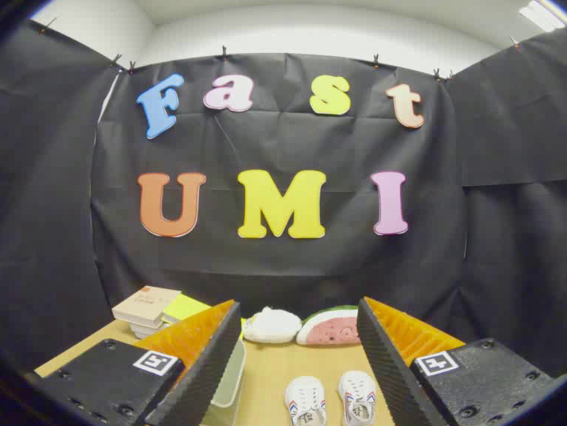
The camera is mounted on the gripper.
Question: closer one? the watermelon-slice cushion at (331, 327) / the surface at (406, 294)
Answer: watermelon-slice cushion at (331, 327)

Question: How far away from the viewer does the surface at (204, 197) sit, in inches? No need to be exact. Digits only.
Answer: 35

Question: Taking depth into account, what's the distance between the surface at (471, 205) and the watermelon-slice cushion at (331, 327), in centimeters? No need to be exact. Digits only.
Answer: 85

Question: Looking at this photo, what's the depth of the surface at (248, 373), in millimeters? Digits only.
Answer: 450

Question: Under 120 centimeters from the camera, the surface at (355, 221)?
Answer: yes

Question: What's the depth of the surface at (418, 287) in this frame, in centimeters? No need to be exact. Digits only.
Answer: 85

